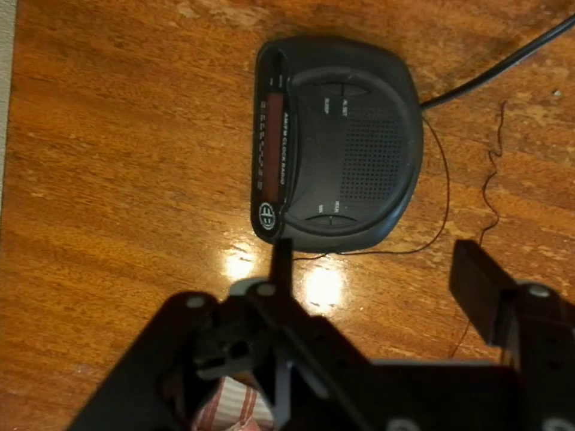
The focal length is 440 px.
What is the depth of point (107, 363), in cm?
37.3
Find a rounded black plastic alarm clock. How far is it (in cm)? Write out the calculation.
Location: (324, 149)
Endpoints: (334, 252), (341, 38)
Apparent size = sqrt((341 - 334)**2 + (252 - 38)**2) = 214 px
True size ~ 13.5 cm
Depth = focal length * true size / apparent size = 440 * 13.5 / 214 = 27.8 cm
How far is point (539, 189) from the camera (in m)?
0.32
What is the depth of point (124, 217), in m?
0.33
